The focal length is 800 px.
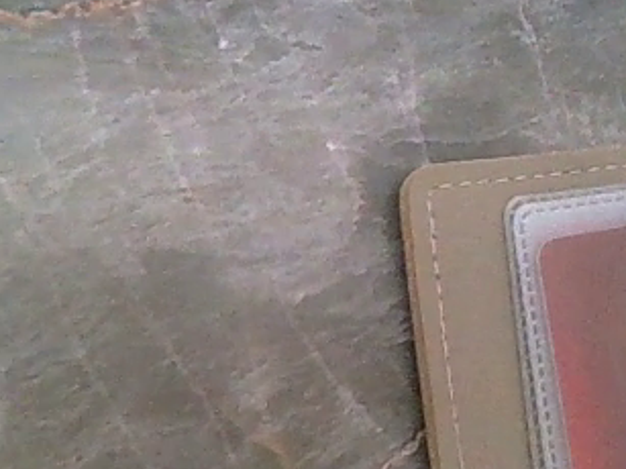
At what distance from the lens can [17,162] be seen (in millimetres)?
107

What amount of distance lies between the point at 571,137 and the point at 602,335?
0.031m

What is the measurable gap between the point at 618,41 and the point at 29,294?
9.7 centimetres

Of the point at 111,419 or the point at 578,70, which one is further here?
the point at 578,70

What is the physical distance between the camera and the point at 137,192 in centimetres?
11.0

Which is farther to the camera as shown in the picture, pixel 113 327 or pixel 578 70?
pixel 578 70

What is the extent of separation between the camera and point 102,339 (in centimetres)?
10.7

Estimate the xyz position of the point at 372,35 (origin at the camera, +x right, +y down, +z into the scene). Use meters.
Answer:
(0.009, -0.029, 0.121)

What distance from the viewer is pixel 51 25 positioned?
0.109 m

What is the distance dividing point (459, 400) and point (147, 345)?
4.7cm

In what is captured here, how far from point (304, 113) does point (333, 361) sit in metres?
0.036

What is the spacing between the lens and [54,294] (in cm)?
10.6

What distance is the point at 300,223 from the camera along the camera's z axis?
11.5cm

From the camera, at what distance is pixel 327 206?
0.117m

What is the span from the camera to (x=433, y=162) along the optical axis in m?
0.121

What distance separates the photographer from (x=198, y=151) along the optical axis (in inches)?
4.44

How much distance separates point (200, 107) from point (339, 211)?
0.024m

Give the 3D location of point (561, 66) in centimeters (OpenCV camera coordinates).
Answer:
(3.8, -2.6, 12.8)

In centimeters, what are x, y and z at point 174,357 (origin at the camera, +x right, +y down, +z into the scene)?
(-1.9, 1.7, 10.9)

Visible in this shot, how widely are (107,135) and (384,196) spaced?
40 mm
